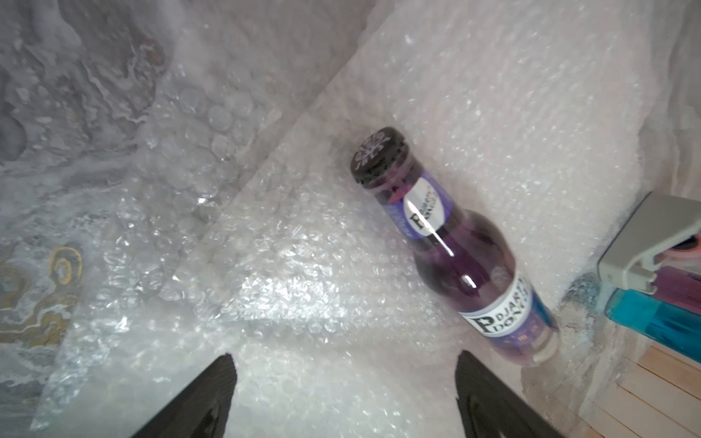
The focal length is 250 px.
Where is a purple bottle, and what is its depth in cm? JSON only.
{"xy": [468, 266], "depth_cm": 13.9}
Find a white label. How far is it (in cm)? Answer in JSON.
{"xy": [424, 212], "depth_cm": 12.5}
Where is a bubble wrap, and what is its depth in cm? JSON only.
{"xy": [517, 90], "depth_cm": 17.4}
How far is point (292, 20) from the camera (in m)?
0.111
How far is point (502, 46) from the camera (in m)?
0.158
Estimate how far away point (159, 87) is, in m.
0.099
